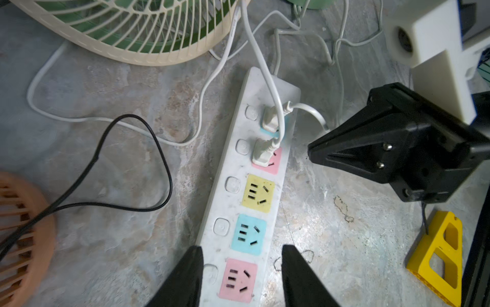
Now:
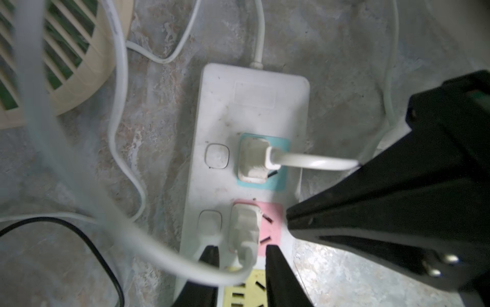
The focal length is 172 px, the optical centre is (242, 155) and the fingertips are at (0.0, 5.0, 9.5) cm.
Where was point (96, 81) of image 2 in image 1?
[203, 50]
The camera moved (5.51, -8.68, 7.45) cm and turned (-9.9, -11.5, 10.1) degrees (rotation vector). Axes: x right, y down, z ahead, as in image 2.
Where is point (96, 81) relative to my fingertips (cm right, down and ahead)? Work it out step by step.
Same point in image 1: (203, 50)
Lens distortion: small
Corrected for the turn = (203, 50) rotated by (9.9, 11.5, -10.1) degrees = (213, 16)
Disparity in x = 213 − 96 = 117 px
Pixels from centre = 213 − 242 = -29 px
Depth = (focal length × move right − pixels from centre × move ahead) / disparity = (172 × 5.51 − (-29) × 7.45) / 117 = (947.72 − (-216.05)) / 117 = 1163.77 / 117 = 9.9 cm
Right of the camera ≈ -8.5 cm
Down from the camera ≈ -4.0 cm
From the fingertips = (right, down, depth) − fingertips = (-8.5, -4.0, 9.9) − (0.0, 5.0, 9.5) = (-8.5, -9.0, 0.4) cm
Between the fingers? no
